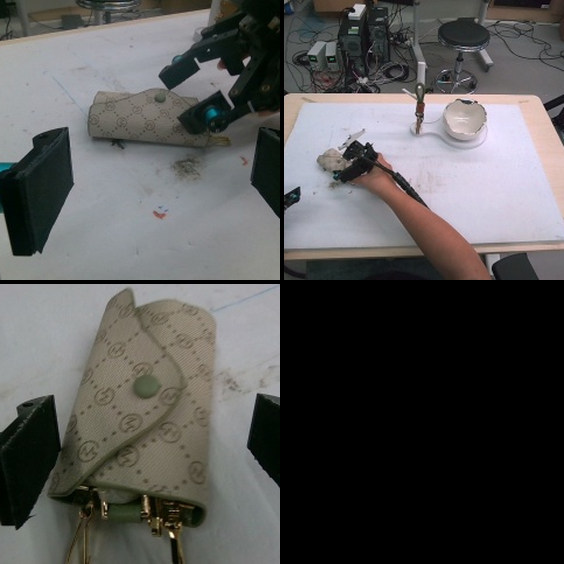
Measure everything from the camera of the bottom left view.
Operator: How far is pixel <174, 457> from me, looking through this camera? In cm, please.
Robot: 9.0
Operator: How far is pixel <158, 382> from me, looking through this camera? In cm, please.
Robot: 9.6
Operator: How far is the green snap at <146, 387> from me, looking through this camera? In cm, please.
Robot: 9.6
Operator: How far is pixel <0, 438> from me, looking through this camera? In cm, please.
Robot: 7.0
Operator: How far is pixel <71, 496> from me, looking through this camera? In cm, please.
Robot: 9.1
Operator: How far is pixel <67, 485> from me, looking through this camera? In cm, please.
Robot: 8.7
